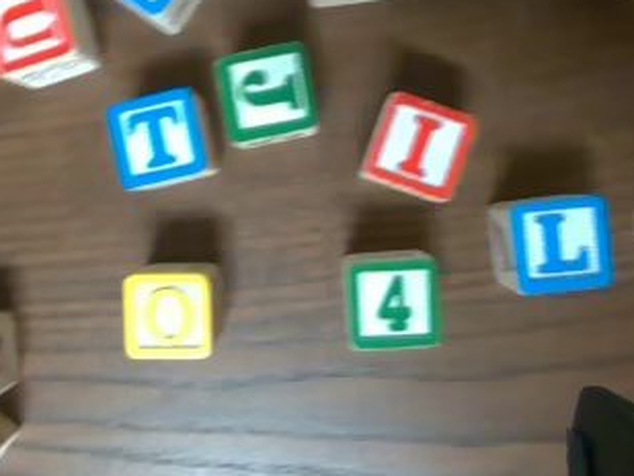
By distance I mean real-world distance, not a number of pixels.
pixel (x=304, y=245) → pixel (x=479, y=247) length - 66 mm
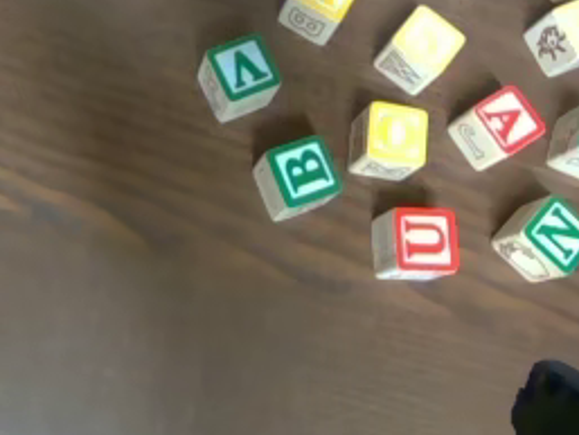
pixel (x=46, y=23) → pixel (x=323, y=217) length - 179 mm
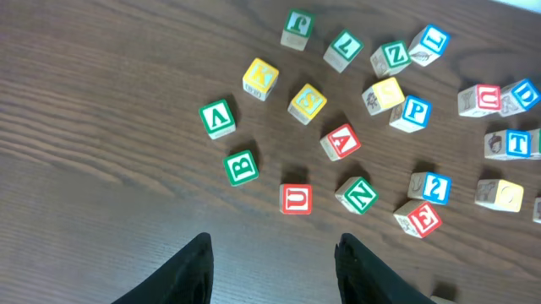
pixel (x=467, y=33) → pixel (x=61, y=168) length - 524 mm
